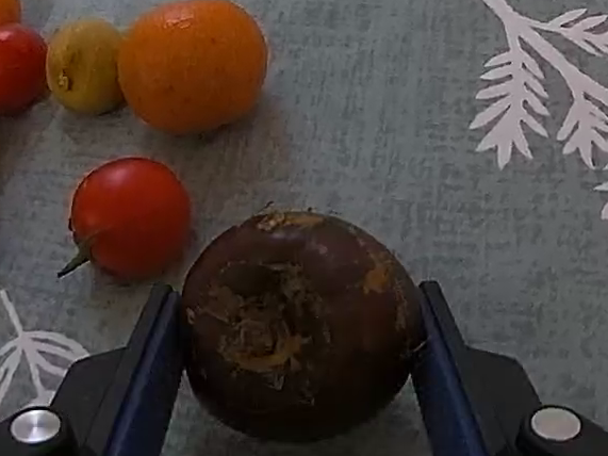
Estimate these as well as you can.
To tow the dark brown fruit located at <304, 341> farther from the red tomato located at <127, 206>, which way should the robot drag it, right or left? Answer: right
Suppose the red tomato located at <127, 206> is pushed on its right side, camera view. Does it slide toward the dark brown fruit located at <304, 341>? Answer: no
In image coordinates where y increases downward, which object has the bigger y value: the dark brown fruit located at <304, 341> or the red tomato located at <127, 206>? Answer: the dark brown fruit
